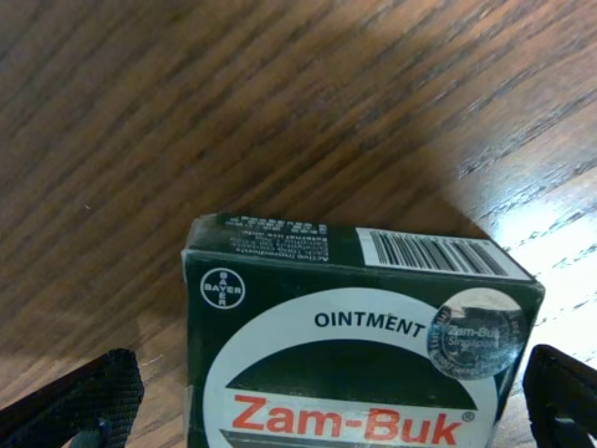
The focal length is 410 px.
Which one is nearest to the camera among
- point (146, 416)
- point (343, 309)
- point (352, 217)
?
point (343, 309)

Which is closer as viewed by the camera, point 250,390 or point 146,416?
point 250,390

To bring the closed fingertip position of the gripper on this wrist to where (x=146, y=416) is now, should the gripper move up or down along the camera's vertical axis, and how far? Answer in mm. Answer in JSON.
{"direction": "down", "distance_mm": 20}

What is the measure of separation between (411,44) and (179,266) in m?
0.071

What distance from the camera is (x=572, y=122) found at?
0.081m

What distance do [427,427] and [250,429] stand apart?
3.4cm

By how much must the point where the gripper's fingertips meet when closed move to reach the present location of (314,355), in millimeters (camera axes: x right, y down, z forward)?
(-2, -11, -23)

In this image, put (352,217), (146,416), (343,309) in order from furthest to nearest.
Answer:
(146,416)
(352,217)
(343,309)

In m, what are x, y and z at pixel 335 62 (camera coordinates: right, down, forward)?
(0.007, -0.032, 0.081)

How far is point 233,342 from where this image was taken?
0.073m

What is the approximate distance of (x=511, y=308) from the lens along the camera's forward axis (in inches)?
2.69

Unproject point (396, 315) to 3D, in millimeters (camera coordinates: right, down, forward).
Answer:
(17, 16, 69)

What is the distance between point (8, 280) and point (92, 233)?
0.027 m

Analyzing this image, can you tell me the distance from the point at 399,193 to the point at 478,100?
0.025 meters

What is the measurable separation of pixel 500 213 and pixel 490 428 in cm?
4.5

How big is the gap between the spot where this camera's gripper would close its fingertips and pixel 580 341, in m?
0.067

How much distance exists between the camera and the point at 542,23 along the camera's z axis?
0.076 meters

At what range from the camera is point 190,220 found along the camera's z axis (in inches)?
3.72

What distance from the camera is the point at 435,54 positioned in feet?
0.259

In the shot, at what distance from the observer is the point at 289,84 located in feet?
0.272

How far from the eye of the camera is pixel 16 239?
100 mm

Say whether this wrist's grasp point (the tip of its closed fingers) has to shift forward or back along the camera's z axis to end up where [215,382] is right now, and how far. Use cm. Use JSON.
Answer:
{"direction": "back", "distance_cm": 1.9}

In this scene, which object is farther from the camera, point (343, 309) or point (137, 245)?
point (137, 245)

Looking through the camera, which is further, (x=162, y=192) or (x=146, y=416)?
(x=146, y=416)

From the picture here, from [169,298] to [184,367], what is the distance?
2.1 cm

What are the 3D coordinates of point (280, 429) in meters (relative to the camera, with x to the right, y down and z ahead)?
(-0.003, 0.040, 0.078)

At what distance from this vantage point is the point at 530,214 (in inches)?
3.46
